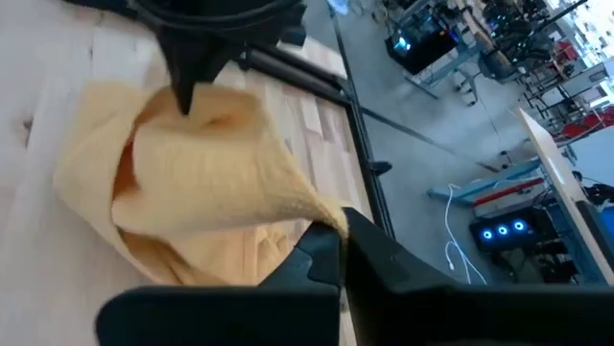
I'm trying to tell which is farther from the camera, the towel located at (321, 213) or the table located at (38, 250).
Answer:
The table.
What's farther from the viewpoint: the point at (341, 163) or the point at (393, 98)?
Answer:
The point at (393, 98).
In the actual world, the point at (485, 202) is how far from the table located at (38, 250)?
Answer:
11 feet.
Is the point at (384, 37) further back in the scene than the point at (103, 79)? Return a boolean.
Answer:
True
